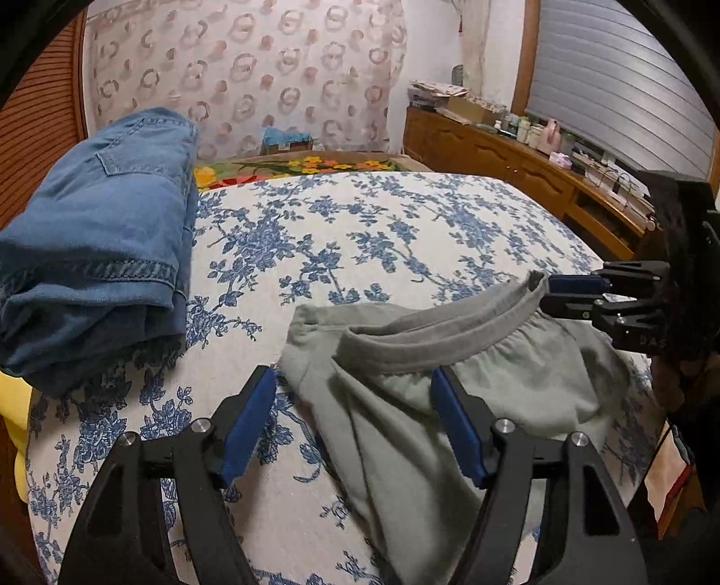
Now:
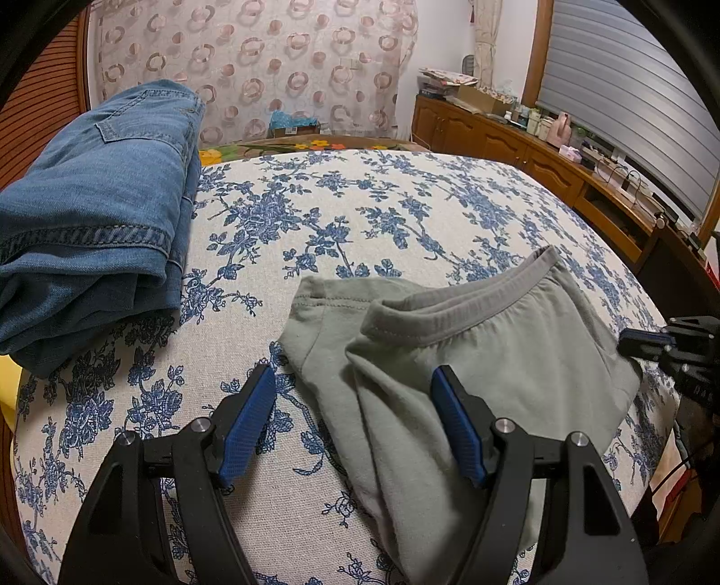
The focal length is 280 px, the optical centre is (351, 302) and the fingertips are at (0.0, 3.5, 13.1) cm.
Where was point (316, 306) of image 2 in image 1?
[310, 331]
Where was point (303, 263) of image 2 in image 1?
[298, 290]
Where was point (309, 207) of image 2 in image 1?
[302, 234]
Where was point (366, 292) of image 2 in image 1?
[356, 317]
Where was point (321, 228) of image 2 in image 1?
[314, 255]
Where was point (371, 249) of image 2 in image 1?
[360, 275]
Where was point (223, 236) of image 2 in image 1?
[223, 263]
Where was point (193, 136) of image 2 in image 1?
[191, 166]
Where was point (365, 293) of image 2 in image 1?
[355, 319]
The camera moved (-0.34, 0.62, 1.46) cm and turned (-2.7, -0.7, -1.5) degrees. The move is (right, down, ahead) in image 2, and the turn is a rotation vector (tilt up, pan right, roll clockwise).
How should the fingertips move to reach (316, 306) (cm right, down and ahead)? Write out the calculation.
Same point in image 1: (310, 331)
Lens distortion: small
With the camera's turn undone = (310, 331) rotated by (2.7, 0.7, 1.5) degrees = (313, 317)
Disparity in y = 317 - 306 = 11 px
Pixels from centre = 317 - 302 = 15 px
Depth = (focal length * move down - pixels from centre * move ahead) / disparity = (280 * 0.62 - 15 * 1.46) / 11 = (173.6 - 21.9) / 11 = 151.7 / 11 = 13.8 cm
Right of the camera = (x - centre x) * depth / focal length = (316 - 351) * 13.8 / 280 = -1.7 cm
Down from the camera = (y - centre y) * depth / focal length = (306 - 302) * 13.8 / 280 = 0.2 cm
From the fingertips = (right, down, depth) - fingertips = (-1.7, 0.2, 13.8) - (0.0, 3.5, 13.1) = (-1.7, -3.3, 0.7) cm
Between the fingers? no
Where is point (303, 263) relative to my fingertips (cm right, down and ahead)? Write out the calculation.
Same point in image 1: (298, 290)
Lens distortion: small
With the camera's turn undone = (298, 290) rotated by (2.7, 0.7, 1.5) degrees = (302, 275)
Disparity in y = 275 - 263 = 12 px
Pixels from centre = 275 - 302 = -27 px
Depth = (focal length * move down - pixels from centre * move ahead) / disparity = (280 * 0.62 - (-27) * 1.46) / 12 = (173.6 - (-39.42)) / 12 = 213.02 / 12 = 17.8 cm
Right of the camera = (x - centre x) * depth / focal length = (303 - 351) * 17.8 / 280 = -3.1 cm
Down from the camera = (y - centre y) * depth / focal length = (263 - 302) * 17.8 / 280 = -2.5 cm
From the fingertips = (right, down, depth) - fingertips = (-3.1, -2.5, 17.8) - (0.0, 3.5, 13.1) = (-3.1, -6.0, 4.7) cm
Between the fingers? no
